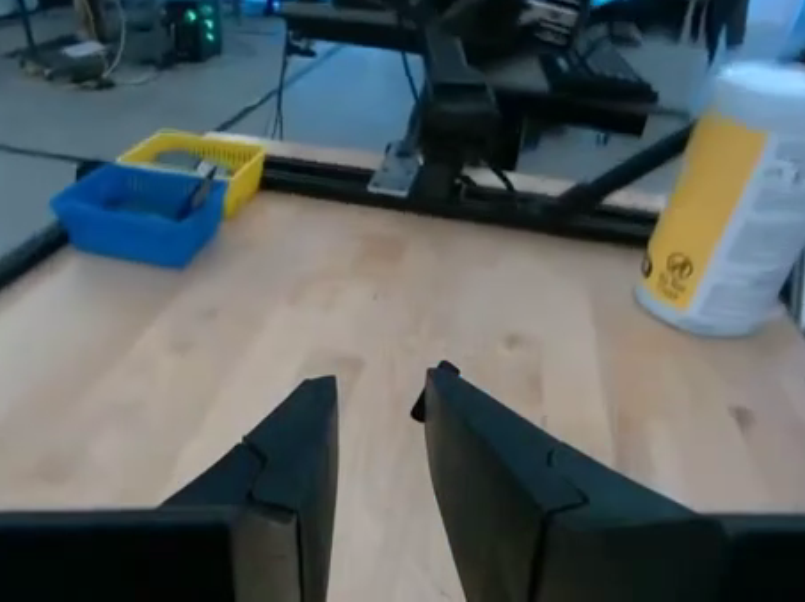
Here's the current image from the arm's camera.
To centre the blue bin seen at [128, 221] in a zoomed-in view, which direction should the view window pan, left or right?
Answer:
left
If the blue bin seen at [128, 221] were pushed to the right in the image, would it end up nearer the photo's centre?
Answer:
yes
